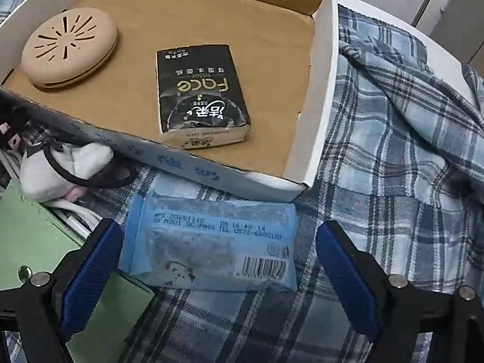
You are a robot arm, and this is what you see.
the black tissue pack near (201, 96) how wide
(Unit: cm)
4.7
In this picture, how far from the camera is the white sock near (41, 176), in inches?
4.3
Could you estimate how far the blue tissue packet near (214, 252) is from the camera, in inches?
4.2
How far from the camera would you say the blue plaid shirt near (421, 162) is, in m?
0.157
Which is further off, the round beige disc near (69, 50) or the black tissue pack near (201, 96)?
round beige disc
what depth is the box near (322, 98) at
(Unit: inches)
5.4
